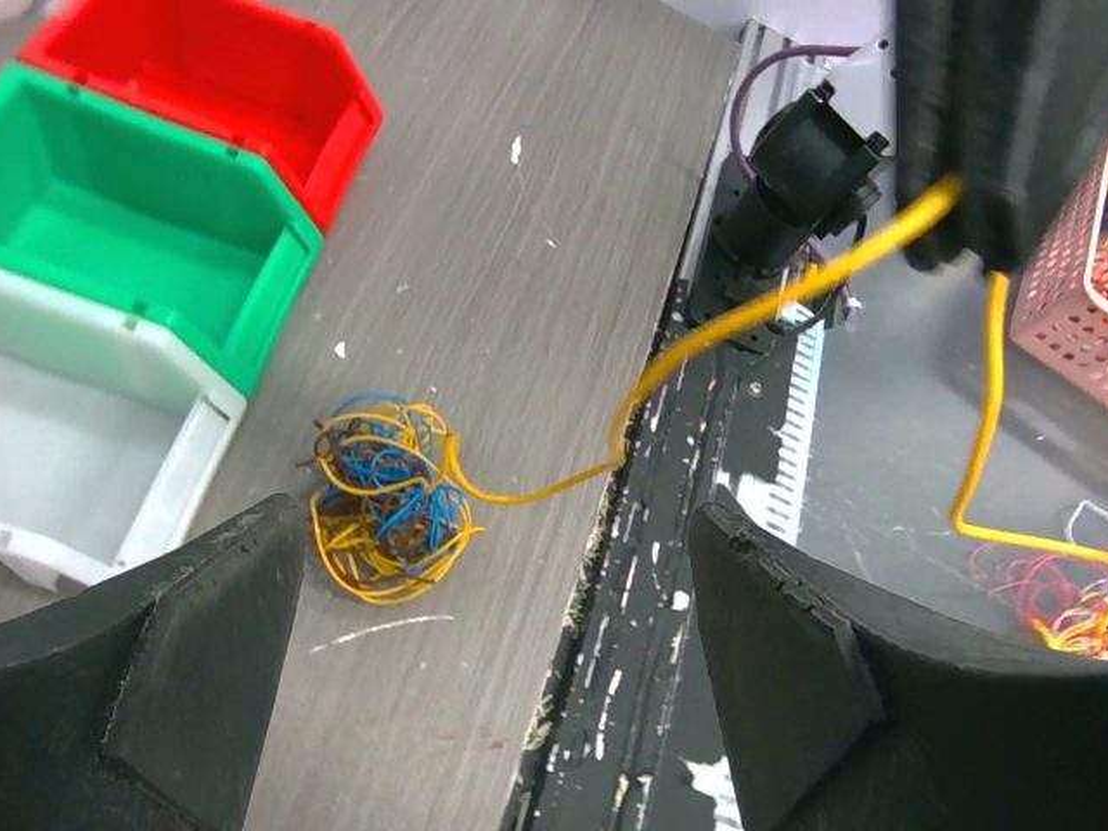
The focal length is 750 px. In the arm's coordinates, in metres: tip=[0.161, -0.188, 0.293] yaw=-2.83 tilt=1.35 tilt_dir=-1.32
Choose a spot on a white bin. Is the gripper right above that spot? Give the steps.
White bin: at (2, 416)
Spot straight below the gripper: (354, 689)
Offset right in the image ≈ -0.197 m
Offset up in the image ≈ 0.128 m
Image right, in the arm's axes = (cos(yaw), sin(yaw)) = (cos(-2.83), sin(-2.83)) = (-0.952, -0.307)
Image up, in the arm's axes = (-sin(yaw), cos(yaw)) = (0.307, -0.952)
Move = offset right * image right + offset up * image up = -0.197 * (-0.952, -0.307) + 0.128 * (0.307, -0.952) = (0.227, -0.061) m
Target = tip + move = (0.161, -0.188) + (0.227, -0.061) = (0.388, -0.249) m
Length of the move = sqrt(0.227^2 + (-0.061)^2) = 0.235 m
Lined up (within 0.02 m)? 0.235 >= 0.02, so no
